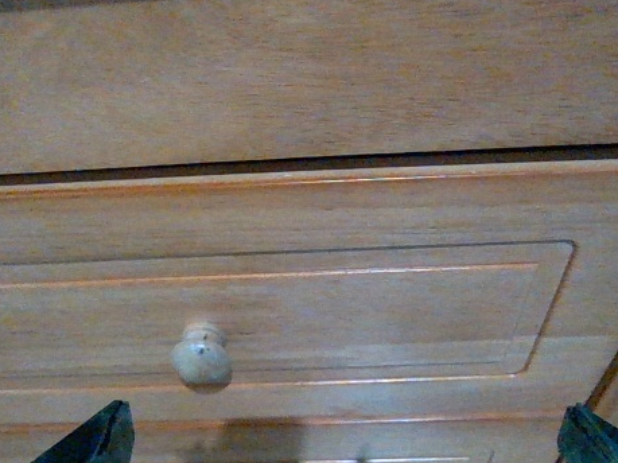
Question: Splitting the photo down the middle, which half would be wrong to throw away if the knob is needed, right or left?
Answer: left

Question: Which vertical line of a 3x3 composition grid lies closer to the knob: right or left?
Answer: left

